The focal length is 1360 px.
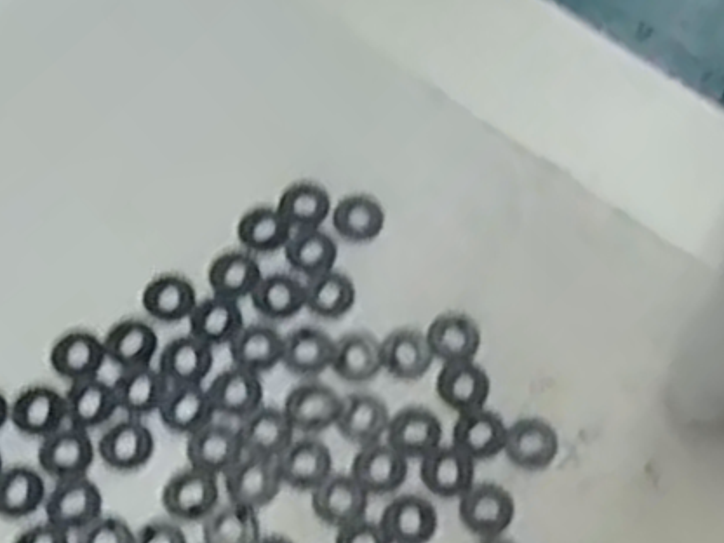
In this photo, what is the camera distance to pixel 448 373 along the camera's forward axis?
27.6cm

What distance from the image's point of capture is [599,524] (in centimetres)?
26.4

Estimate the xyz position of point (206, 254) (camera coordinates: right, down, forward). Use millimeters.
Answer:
(-32, -3, 285)

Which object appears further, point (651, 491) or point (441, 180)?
point (441, 180)

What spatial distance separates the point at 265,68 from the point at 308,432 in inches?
3.27

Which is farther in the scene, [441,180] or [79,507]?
[441,180]

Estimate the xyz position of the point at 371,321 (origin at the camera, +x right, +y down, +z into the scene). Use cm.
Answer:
(0.2, 1.0, 28.1)

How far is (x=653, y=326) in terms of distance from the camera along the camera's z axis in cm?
27.8

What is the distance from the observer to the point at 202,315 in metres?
0.280

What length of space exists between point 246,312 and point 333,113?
0.049m

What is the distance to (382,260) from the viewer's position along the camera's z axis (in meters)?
0.286

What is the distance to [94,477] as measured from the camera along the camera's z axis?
0.875 feet

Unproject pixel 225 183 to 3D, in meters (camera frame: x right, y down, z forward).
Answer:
(-0.029, -0.019, 0.290)

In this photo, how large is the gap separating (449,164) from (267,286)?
4.8cm

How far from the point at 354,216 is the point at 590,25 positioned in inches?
2.88

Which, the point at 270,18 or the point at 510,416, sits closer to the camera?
the point at 510,416

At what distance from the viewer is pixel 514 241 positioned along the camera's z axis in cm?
28.8

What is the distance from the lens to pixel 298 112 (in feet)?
0.973

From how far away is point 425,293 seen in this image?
0.930 feet

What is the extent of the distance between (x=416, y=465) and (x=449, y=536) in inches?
0.61
